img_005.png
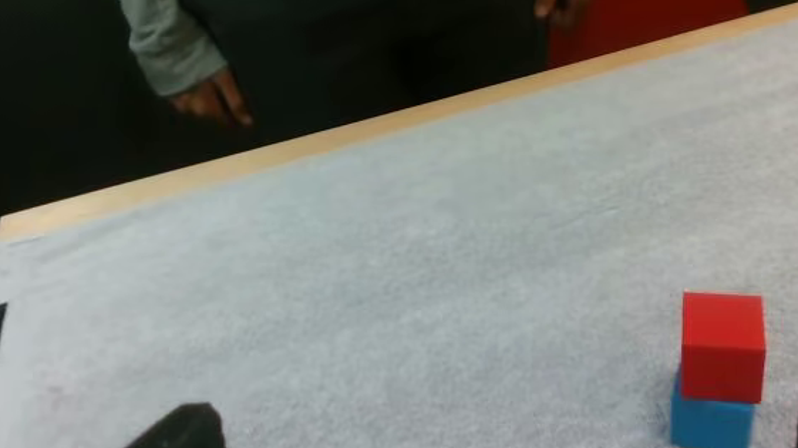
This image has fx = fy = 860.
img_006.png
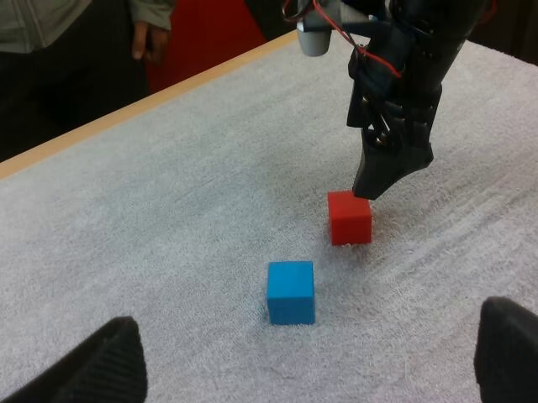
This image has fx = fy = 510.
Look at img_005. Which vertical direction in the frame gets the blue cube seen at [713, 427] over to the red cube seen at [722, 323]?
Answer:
Up
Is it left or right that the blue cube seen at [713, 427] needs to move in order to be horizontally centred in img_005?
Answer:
Left
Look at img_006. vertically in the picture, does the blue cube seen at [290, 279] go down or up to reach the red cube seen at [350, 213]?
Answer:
Up
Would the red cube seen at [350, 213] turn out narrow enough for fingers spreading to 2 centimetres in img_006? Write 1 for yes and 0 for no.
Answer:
0
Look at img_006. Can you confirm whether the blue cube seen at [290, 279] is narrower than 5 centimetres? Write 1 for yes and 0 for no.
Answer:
1
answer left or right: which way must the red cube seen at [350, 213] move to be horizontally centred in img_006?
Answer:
Left
